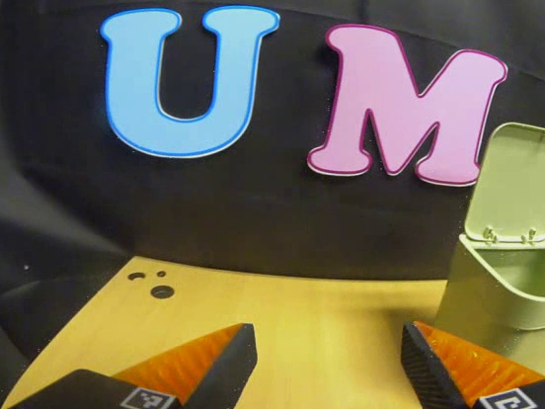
Question: Which of the wooden desktop @ (304, 376) and the pale green bin @ (525, 298) is at the greater distance from the camera?
Answer: wooden desktop

Question: Looking at this photo, what's the depth of the spot at (307, 278) in cm? Digits only.
Answer: 72.0

Question: What's the distance from my viewpoint to the spot at (466, 248) in cm? Digits only.
Answer: 34.7

